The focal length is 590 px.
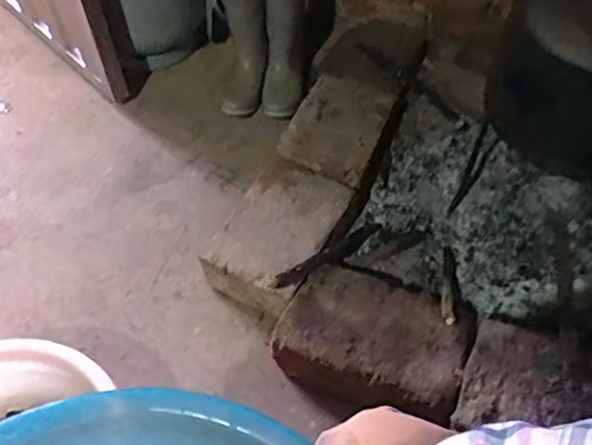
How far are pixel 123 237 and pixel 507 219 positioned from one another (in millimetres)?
722

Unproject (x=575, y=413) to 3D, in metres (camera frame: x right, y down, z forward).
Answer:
(0.383, 0.261, 0.809)

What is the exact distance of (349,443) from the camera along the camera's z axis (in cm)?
44.0

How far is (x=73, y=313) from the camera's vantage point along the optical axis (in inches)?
40.74

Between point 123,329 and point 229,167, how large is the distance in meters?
0.427

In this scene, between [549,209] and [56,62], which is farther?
[56,62]

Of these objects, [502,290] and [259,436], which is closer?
[259,436]

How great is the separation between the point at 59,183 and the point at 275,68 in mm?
569

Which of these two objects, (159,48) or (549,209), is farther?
(159,48)

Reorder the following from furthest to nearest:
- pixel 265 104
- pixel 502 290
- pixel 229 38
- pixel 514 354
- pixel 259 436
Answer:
pixel 229 38 → pixel 265 104 → pixel 502 290 → pixel 514 354 → pixel 259 436

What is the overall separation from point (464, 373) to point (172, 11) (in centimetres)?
110.4

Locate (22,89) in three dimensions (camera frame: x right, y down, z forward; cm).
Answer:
(-67.1, -32.6, 144.8)

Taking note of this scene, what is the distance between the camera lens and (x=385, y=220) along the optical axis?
1.154m

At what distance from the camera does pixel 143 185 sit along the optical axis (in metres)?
1.224

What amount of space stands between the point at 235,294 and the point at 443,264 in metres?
0.376

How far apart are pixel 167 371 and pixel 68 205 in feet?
1.499

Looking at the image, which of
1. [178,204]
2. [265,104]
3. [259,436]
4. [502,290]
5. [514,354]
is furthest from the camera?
[265,104]

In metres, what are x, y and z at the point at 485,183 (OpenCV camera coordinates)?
(0.370, -0.077, 1.157)

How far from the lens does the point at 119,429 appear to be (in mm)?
430

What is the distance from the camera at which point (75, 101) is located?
4.638 ft

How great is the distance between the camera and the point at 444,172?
1.232 m

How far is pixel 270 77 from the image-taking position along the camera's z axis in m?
1.430

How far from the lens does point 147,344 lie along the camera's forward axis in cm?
98.6
